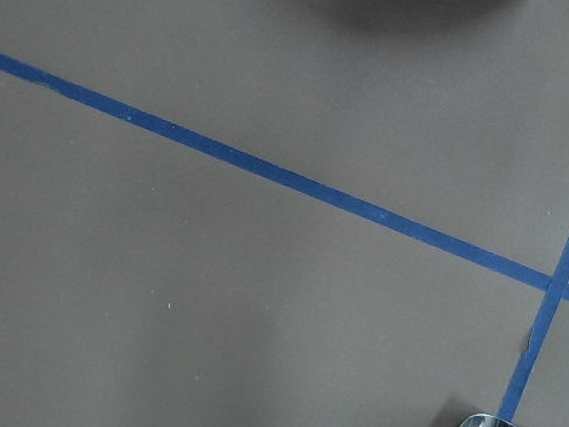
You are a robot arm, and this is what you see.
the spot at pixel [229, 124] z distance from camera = 14 inches
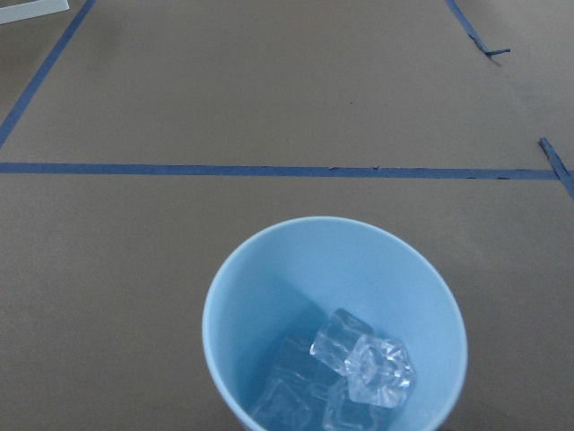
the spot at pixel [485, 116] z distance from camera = 13 inches
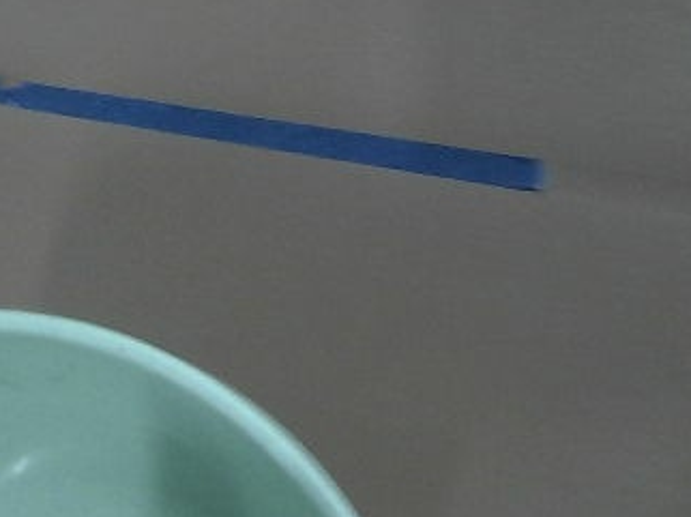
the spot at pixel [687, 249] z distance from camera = 11 inches
